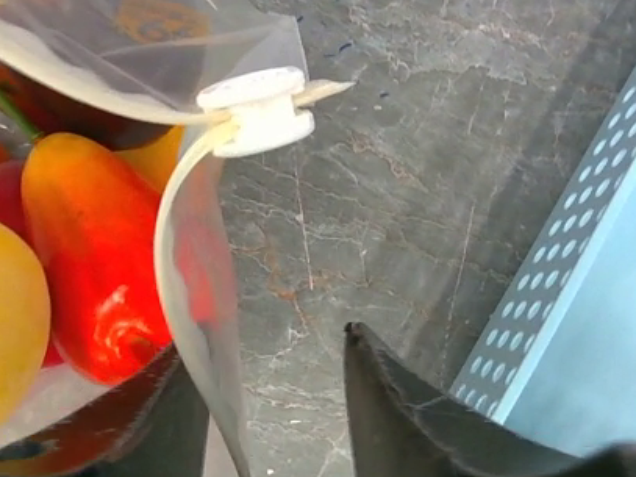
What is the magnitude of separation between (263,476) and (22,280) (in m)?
0.188

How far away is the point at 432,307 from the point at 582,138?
0.382 ft

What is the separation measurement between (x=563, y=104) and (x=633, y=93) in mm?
34

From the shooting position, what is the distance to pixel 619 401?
12.13 inches

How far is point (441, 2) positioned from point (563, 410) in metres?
0.215

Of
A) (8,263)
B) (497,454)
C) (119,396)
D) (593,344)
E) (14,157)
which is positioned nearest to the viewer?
(497,454)

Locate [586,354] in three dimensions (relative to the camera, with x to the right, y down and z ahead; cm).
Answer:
(13.4, 5.8, 30.9)

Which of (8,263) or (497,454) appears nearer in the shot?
(497,454)

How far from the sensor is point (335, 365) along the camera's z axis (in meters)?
0.301

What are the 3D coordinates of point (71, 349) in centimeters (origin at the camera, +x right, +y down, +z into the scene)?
(-6.8, 3.1, 16.3)

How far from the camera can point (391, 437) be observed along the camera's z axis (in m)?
0.089

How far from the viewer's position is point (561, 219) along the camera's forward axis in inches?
11.41

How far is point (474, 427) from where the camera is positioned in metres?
0.084

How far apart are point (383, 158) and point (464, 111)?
0.048m

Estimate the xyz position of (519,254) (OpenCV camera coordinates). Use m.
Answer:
(0.101, 0.008, 0.313)

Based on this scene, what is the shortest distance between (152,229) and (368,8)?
0.659ft

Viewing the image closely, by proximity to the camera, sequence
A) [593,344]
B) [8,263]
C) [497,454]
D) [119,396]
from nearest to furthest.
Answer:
[497,454], [119,396], [8,263], [593,344]

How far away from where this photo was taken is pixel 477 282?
1.017 ft

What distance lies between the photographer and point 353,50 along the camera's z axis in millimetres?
315

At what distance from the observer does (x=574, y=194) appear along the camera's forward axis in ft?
0.963

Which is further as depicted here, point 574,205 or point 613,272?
point 613,272

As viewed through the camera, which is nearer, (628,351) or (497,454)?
(497,454)

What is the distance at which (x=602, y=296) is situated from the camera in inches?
12.27
